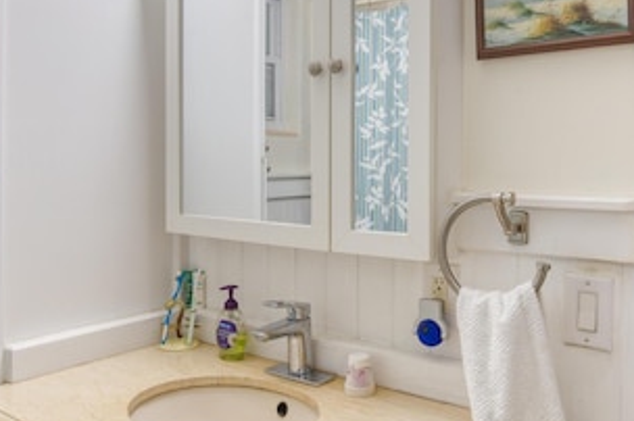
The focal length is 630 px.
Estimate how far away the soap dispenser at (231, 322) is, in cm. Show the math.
Edge pixels: (231, 284), (231, 360)
True size ≈ 18.7 cm
Apparent size = 360 − 284 = 76 px
Depth = focal length × true size ÷ apparent size = 630 × 18.7 ÷ 76 = 155.0 cm
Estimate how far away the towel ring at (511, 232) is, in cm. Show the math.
Edge pixels: (438, 265), (551, 265)
True size ≈ 21.0 cm
Apparent size = 551 − 438 = 113 px
Depth = focal length × true size ÷ apparent size = 630 × 21.0 ÷ 113 = 117.1 cm
